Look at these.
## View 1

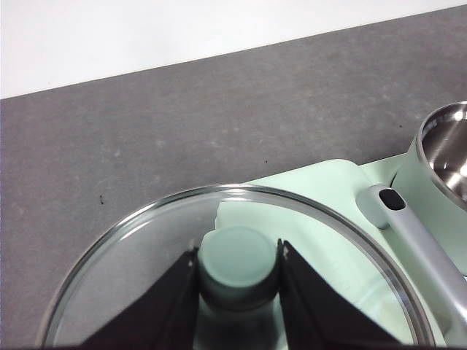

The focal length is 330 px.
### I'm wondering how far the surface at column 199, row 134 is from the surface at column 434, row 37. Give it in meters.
0.538

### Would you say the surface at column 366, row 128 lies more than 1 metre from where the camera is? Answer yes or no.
No.

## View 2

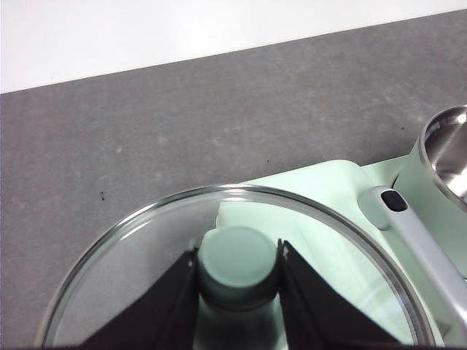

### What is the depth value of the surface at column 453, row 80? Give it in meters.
0.598

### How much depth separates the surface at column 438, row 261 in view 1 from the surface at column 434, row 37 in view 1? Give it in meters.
0.428

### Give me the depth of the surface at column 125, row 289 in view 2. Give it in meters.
0.163

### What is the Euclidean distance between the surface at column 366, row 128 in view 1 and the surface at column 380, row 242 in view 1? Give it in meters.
0.270

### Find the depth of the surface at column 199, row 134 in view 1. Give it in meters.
0.521

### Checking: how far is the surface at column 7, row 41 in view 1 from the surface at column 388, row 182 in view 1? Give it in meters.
0.589

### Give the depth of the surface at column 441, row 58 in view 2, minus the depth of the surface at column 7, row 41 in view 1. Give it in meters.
0.128

